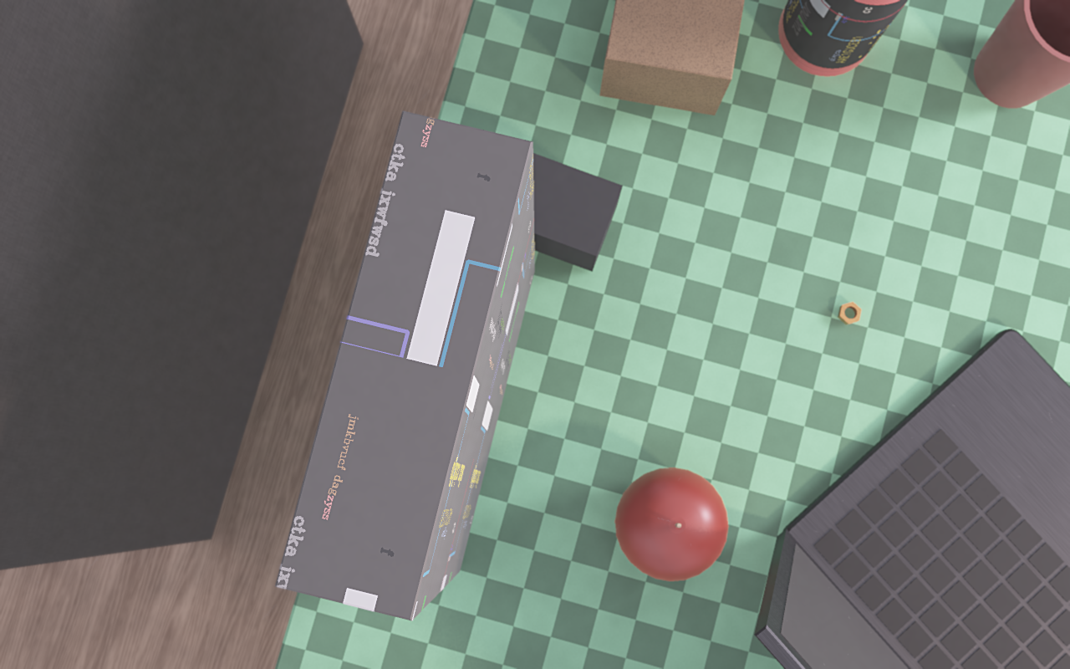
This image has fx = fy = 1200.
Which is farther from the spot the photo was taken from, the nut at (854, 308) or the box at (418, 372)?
the nut
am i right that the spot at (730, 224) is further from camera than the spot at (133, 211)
no
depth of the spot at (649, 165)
about 80.0 cm
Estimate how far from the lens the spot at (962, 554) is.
about 75.4 cm
